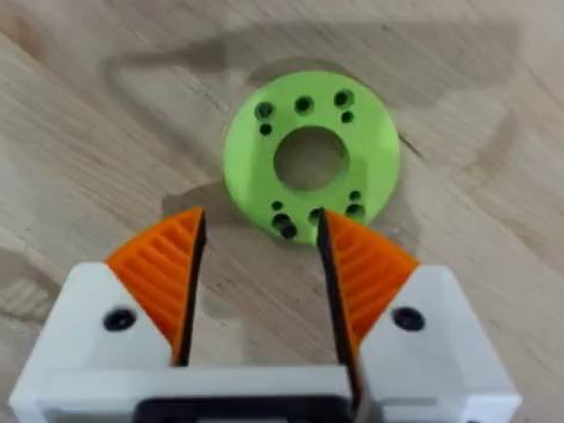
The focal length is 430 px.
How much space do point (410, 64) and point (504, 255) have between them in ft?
0.407

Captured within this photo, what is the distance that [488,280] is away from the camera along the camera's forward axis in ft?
0.862

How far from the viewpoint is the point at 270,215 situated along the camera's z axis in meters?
0.225

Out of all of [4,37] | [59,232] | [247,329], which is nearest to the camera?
[4,37]

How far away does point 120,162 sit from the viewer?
0.231 metres

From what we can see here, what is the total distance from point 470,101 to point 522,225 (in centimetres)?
7.8

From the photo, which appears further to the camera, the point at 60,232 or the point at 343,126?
the point at 60,232

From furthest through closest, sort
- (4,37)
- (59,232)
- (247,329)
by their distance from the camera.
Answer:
(247,329) > (59,232) > (4,37)

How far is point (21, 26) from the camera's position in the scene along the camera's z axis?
20.9cm

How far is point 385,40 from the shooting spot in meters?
0.220

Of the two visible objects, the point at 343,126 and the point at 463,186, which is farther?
the point at 463,186

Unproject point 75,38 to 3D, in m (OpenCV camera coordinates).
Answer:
(-0.106, -0.089, 0.212)

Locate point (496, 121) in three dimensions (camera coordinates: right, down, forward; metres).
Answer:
(0.113, -0.048, 0.235)

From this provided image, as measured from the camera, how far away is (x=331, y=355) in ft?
0.894

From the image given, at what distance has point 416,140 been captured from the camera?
23.6cm

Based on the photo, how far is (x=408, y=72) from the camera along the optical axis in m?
0.226

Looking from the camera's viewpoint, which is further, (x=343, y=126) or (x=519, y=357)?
(x=519, y=357)

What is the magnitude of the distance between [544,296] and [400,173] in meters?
0.119

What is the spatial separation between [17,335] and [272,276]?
0.165 meters

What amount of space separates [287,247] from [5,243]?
0.165 metres

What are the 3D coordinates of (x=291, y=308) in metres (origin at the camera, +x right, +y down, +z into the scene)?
(0.006, 0.059, 0.262)

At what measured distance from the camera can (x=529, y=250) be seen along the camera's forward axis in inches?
10.16

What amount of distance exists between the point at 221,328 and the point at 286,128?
0.131 meters
